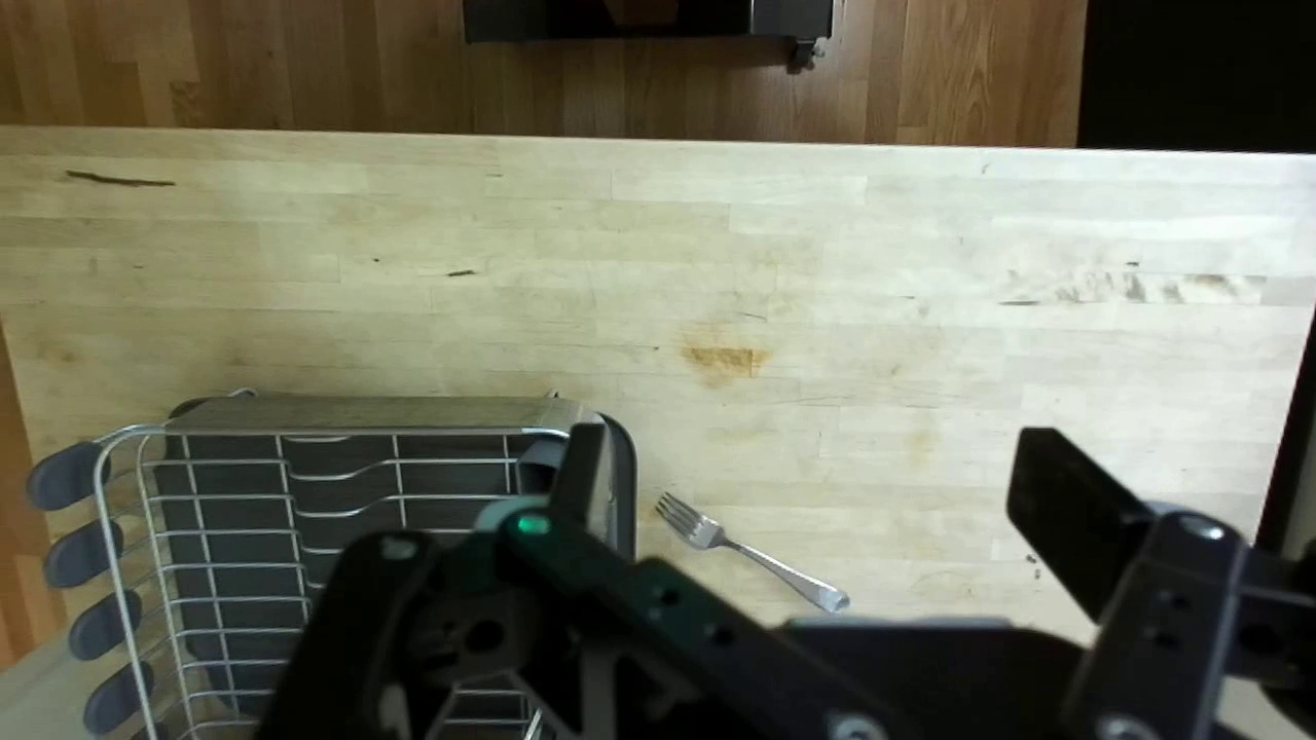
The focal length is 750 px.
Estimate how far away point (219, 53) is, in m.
1.417
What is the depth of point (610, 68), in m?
1.403
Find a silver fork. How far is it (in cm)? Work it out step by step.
Pixel: (787, 568)
Edge pixels: (657, 506), (840, 609)
Span in pixels = sqrt((840 - 657)^2 + (609 - 506)^2) = 210 px
True span: about 19.1 cm
Distance from the camera = focal length * true span / span in pixels = 750 * 19.1 / 210 = 68.2 cm
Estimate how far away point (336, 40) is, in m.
1.404
